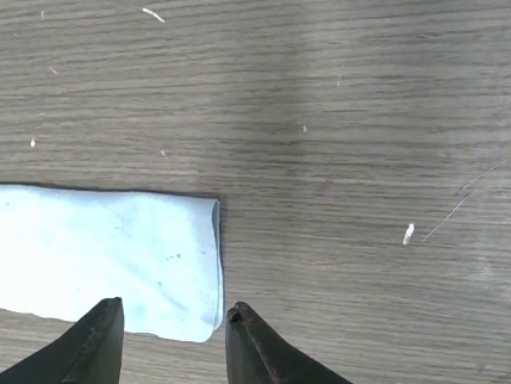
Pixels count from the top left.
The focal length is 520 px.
Input: Under 170 mm from my fingertips to the pale blue cloth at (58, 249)?
[A] Yes
[B] No
Output: A
